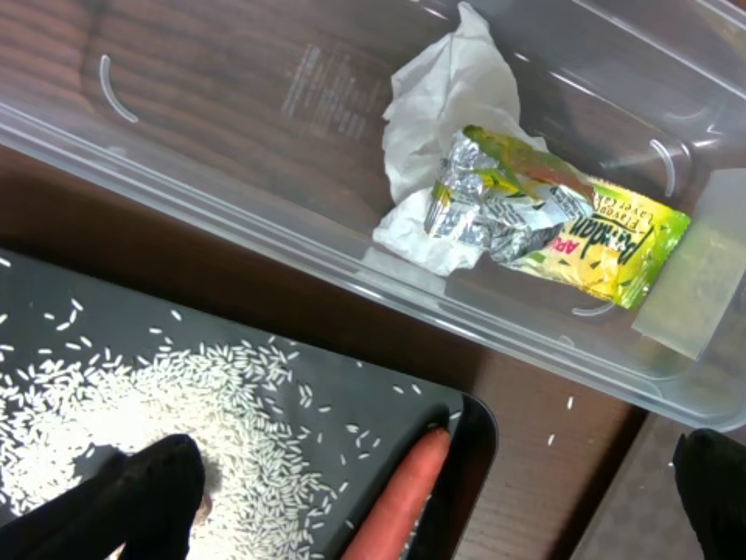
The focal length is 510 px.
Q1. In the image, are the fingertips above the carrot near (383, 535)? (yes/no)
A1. Yes.

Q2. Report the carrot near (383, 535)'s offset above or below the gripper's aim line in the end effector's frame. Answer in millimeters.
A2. Go 155mm down.

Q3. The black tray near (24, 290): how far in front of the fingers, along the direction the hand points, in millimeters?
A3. About 142mm, forward only.

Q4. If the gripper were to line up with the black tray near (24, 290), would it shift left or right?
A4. It's left for the black tray near (24, 290).

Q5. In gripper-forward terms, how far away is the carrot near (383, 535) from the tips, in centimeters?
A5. 10.1cm forward.

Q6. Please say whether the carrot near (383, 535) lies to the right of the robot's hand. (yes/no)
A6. no

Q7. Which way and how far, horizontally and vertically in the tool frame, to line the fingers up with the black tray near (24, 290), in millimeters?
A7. Move 199mm left and 37mm down.

